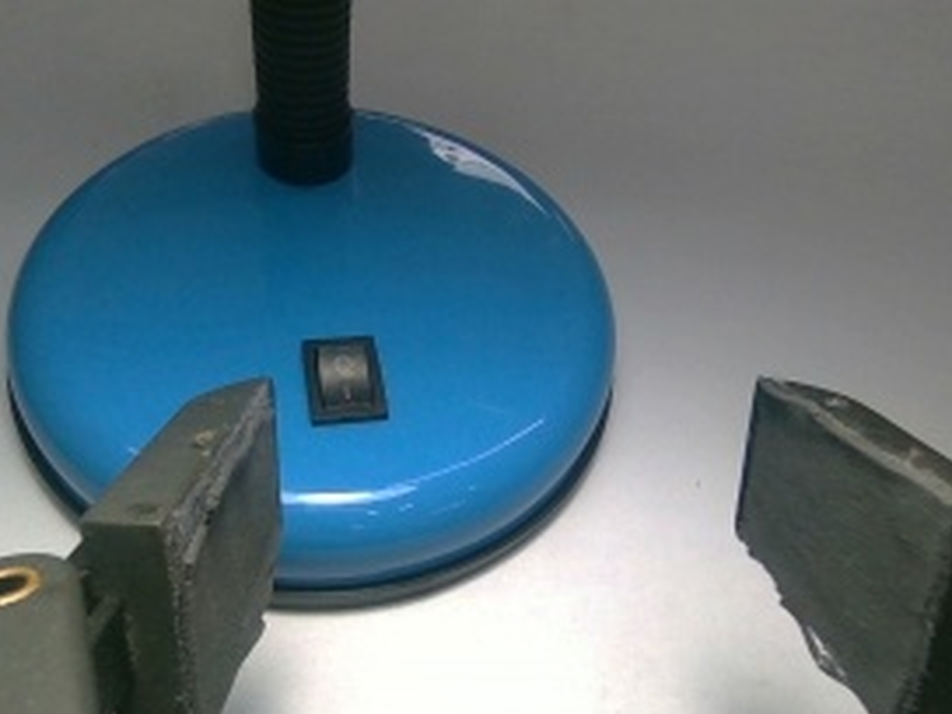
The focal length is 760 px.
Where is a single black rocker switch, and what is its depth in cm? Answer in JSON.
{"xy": [341, 379], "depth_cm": 15.1}
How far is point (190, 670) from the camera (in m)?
0.071
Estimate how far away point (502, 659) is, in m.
0.147
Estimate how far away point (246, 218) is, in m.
0.178
